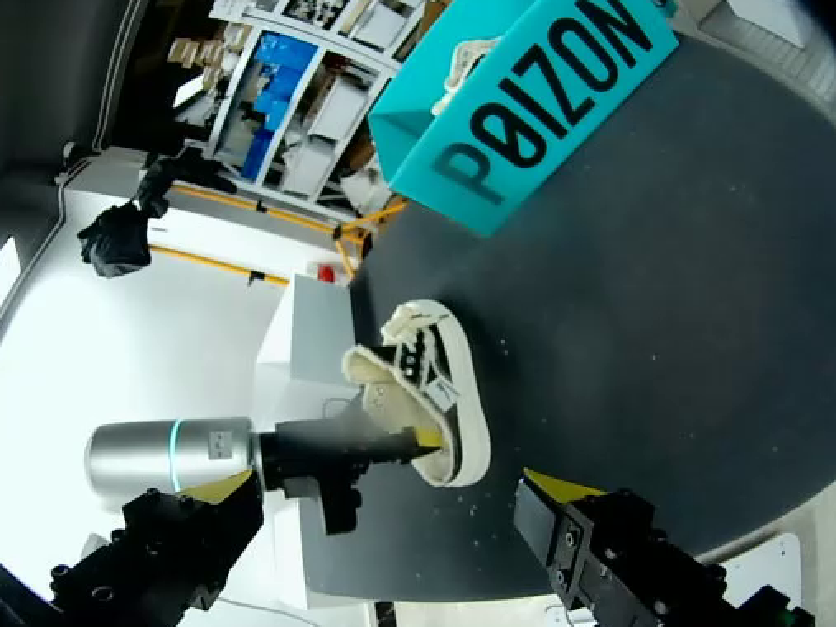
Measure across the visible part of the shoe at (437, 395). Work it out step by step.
True size ≈ 19.6 cm
Edges: (381, 330), (489, 455)
Size in pixels = √((489 − 381)² + (455 − 330)²) = 165 px
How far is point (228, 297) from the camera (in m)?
2.103
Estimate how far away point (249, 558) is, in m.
1.381
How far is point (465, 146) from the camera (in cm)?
31.2
